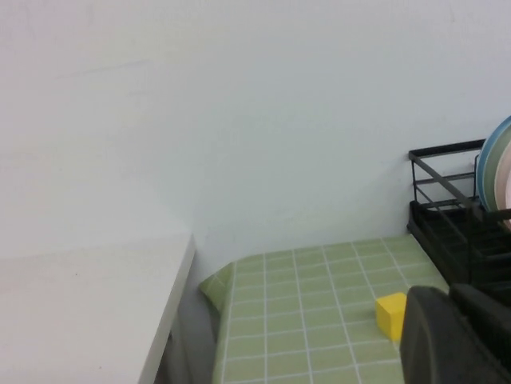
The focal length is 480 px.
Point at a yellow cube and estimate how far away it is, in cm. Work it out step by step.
Position in the image: (390, 314)
Edge pixels: (390, 294), (390, 340)
Size in pixels = 340 - 294 = 46 px
Physical size ~ 5.3 cm
Depth = focal length * physical size / size in pixels = 480 * 5.3 / 46 = 55.3 cm
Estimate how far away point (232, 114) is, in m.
0.788
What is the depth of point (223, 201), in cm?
84.2
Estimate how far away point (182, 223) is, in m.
0.861
